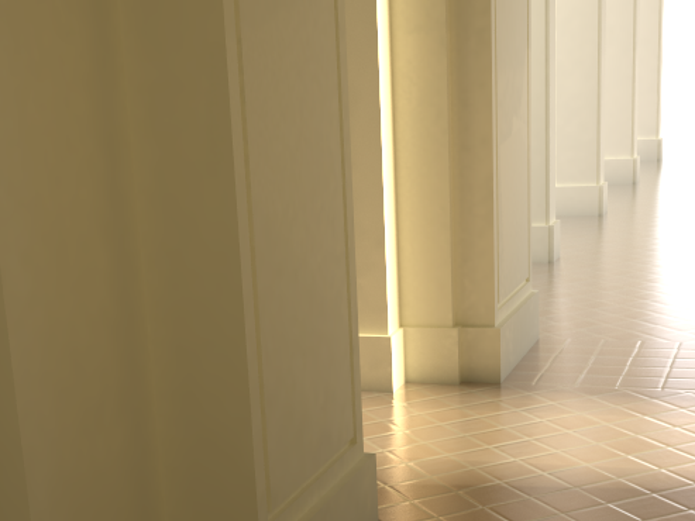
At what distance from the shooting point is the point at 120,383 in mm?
4941

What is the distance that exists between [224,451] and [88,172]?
4.29 feet

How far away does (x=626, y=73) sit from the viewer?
21338 millimetres

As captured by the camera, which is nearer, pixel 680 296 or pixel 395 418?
pixel 395 418

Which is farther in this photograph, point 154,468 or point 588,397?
point 588,397

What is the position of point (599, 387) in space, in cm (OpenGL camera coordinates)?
(183, -94, -912)

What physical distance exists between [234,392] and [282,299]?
0.52 meters

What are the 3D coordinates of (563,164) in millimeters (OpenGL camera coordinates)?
(3027, 1330, -18059)

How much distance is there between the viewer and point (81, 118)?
15.3 ft

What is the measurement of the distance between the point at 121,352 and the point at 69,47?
1213 millimetres

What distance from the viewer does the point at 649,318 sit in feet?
37.1

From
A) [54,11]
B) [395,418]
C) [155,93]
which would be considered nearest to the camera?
[54,11]

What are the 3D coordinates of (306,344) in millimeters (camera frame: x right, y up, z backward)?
(-188, -386, -5672)

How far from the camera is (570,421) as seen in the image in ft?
27.3

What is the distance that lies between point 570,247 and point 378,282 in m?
6.72

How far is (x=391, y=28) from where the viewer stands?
915cm

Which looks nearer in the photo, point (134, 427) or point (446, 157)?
point (134, 427)

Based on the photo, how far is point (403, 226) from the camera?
9363mm

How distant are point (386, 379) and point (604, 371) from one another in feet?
5.57

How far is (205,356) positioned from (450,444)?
3.22m

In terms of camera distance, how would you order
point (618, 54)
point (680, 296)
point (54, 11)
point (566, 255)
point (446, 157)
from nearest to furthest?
point (54, 11) < point (446, 157) < point (680, 296) < point (566, 255) < point (618, 54)

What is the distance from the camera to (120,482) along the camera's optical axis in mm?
4935

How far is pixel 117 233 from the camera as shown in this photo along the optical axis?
16.2ft
